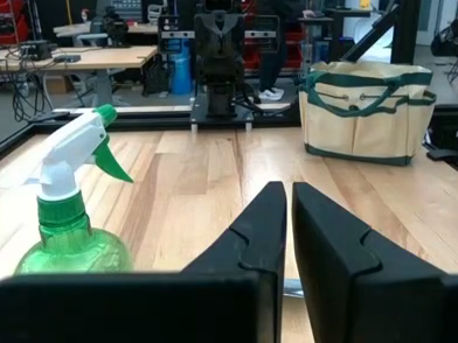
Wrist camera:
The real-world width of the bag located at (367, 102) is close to 0.198 meters.
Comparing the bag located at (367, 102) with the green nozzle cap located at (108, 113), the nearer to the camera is the green nozzle cap.
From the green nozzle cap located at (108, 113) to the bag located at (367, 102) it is 0.380 meters.
